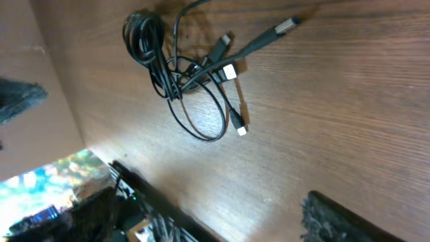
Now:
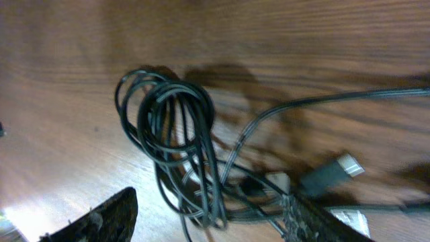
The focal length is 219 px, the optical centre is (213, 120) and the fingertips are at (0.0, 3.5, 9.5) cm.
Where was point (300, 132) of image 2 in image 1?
[207, 28]
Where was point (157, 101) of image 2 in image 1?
[141, 29]
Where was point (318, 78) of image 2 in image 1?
out of view
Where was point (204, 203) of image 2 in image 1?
[163, 80]
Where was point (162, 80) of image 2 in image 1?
[141, 16]
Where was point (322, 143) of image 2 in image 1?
[216, 32]
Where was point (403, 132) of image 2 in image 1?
[242, 13]
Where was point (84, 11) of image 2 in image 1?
out of view
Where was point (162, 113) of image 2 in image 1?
[145, 37]
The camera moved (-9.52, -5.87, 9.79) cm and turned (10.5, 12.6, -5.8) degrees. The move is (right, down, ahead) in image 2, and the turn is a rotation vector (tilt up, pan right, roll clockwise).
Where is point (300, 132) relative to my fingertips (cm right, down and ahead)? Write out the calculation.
In image 1: (207, 28)
Lens distortion: small
Without the rotation = (207, 28) rotated by (-10.5, -12.6, 5.8) degrees = (167, 68)
Disparity in x = 167 - 300 = -133 px
Pixels from centre = 167 - 213 = -46 px
Depth = (focal length × move right - pixels from centre × move ahead) / disparity = (219 × (-9.52) - (-46) × 9.79) / (-133) = (-2084.88 - (-450.34)) / (-133) = -1634.54 / (-133) = 12.3 cm
Right of the camera = (x - centre x) × depth / focal length = (300 - 213) × 12.3 / 219 = 4.9 cm
Down from the camera = (y - centre y) × depth / focal length = (132 - 120) × 12.3 / 219 = 0.7 cm
From the fingertips = (right, down, depth) - fingertips = (4.9, 0.7, 12.3) - (0.0, 3.5, 9.5) = (4.9, -2.8, 2.8) cm
Between the fingers? no
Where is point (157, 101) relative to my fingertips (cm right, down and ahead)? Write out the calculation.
In image 1: (141, 29)
Lens distortion: small
Without the rotation = (141, 29) rotated by (-10.5, -12.6, 5.8) degrees = (98, 58)
Disparity in x = 98 - 157 = -59 px
Pixels from centre = 98 - 213 = -115 px
Depth = (focal length × move right - pixels from centre × move ahead) / disparity = (219 × (-9.52) - (-115) × 9.79) / (-59) = (-2084.88 - (-1125.85)) / (-59) = -959.03 / (-59) = 16.3 cm
Right of the camera = (x - centre x) × depth / focal length = (157 - 213) × 16.3 / 219 = -4.2 cm
Down from the camera = (y - centre y) × depth / focal length = (101 - 120) × 16.3 / 219 = -1.4 cm
From the fingertips = (right, down, depth) - fingertips = (-4.2, -1.4, 16.3) - (0.0, 3.5, 9.5) = (-4.2, -4.9, 6.8) cm
Between the fingers? no
